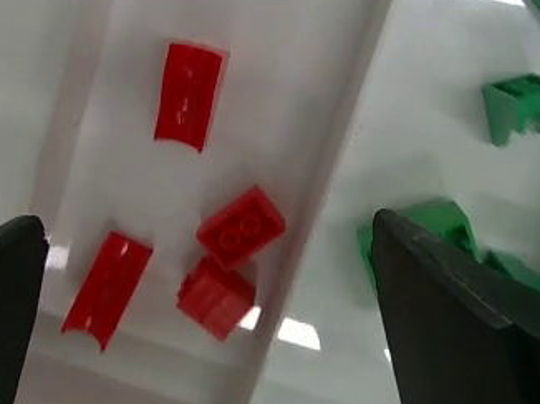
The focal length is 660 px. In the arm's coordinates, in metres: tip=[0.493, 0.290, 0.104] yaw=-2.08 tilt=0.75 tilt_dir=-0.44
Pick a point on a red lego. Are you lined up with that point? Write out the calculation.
Red lego: pixel (96, 312)
Where the gripper would land if lowered vertically: (228, 177)
Gap right in the picture ≈ -0.043 m
Gap up in the picture ≈ -0.044 m
Picture right, in the arm's axes = (cos(yaw), sin(yaw)) = (cos(-2.08), sin(-2.08)) = (-0.487, -0.873)
Picture up, in the arm's axes = (-sin(yaw), cos(yaw)) = (0.873, -0.487)
Move = gap right * picture right + gap up * picture up = -0.043 * (-0.487, -0.873) + (-0.044) * (0.873, -0.487) = (-0.017, 0.059) m
Target = tip + move = (0.493, 0.290) + (-0.017, 0.059) = (0.476, 0.349) m
Distance to move = sqrt((-0.017)^2 + 0.059^2) = 0.061 m
Lined up (within 0.02 m)? 0.061 >= 0.02, so no
